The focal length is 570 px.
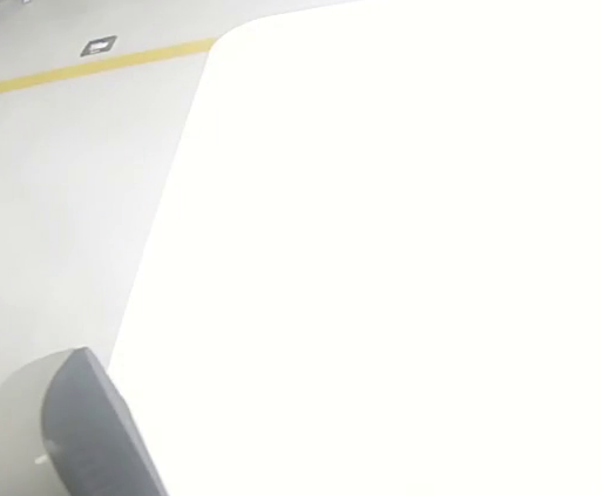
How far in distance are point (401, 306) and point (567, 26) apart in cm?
29.0

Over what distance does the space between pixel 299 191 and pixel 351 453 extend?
18.5 centimetres

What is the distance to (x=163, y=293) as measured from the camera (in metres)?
0.332

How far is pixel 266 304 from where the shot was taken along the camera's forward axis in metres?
0.303

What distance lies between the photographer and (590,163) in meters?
0.316

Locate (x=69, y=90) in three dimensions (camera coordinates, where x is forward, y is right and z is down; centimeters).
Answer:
(225.5, -79.8, -53.4)

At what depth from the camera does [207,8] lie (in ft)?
8.116

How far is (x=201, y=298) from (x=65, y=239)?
1.425 meters

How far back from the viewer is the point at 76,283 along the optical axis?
1.492 m

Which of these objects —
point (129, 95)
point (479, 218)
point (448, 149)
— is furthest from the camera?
point (129, 95)

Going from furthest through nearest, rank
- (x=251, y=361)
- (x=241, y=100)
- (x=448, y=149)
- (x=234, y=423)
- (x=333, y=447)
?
(x=241, y=100) → (x=448, y=149) → (x=251, y=361) → (x=234, y=423) → (x=333, y=447)

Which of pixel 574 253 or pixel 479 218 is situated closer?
pixel 574 253

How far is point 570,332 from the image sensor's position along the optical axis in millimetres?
238

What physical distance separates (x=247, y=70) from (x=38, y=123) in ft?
6.101

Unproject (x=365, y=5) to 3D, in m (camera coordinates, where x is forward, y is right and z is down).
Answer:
(0.529, 0.058, -0.207)

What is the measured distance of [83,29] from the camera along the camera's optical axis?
2618 millimetres

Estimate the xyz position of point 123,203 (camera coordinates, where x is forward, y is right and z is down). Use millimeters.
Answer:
(1675, -474, -112)

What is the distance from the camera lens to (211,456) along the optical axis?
0.244 meters

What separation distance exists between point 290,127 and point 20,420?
13.78 inches

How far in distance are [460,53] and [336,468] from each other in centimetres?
33.4

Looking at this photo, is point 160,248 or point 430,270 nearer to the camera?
point 430,270

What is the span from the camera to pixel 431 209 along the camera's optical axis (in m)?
0.323

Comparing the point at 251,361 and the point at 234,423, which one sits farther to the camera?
the point at 251,361
